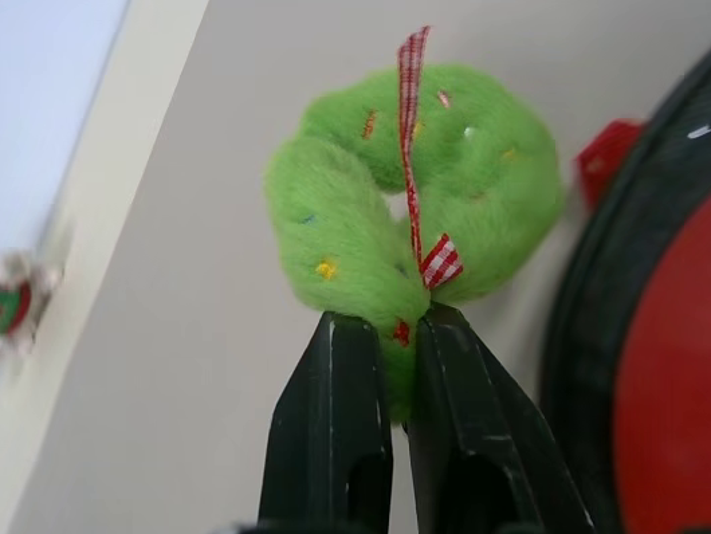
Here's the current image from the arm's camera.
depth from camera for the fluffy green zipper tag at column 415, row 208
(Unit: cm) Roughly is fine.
10cm.
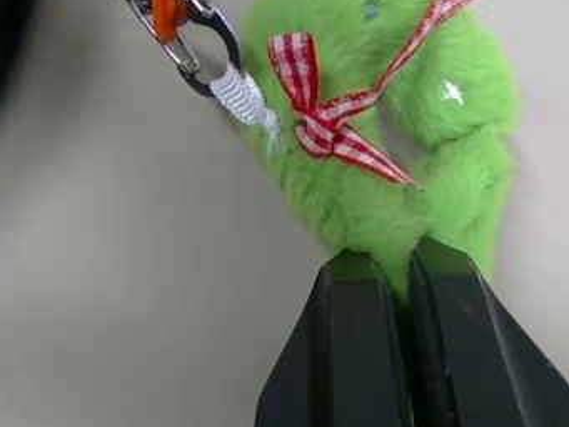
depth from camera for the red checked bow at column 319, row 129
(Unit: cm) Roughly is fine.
10cm.
